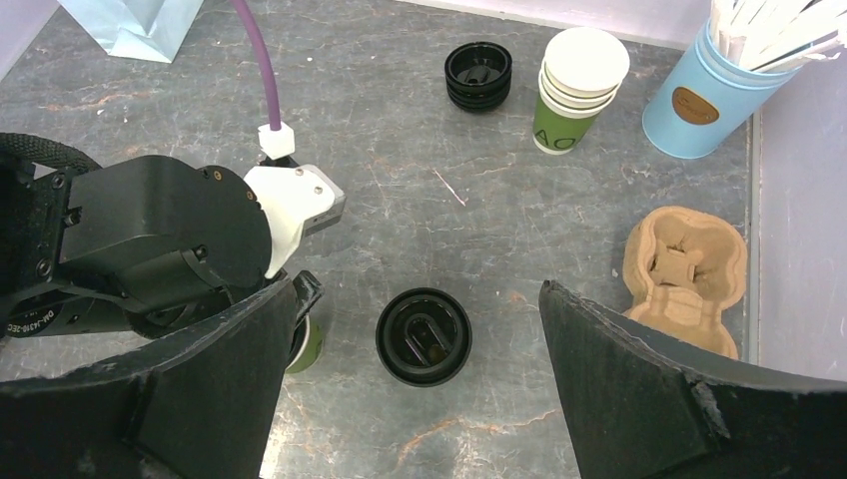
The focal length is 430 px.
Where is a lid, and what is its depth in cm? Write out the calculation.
Pixel: (422, 326)
Edges: (423, 287), (423, 386)
Apparent size = 386 - 287 = 99 px
Physical size ≈ 8.8 cm
Distance from the camera = focal length · physical size / apparent size = 430 · 8.8 / 99 = 38.2 cm
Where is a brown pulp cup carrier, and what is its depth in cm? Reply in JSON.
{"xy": [686, 246], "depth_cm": 47.1}
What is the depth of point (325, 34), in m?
0.682
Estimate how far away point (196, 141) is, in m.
0.620
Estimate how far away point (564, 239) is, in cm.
54.1
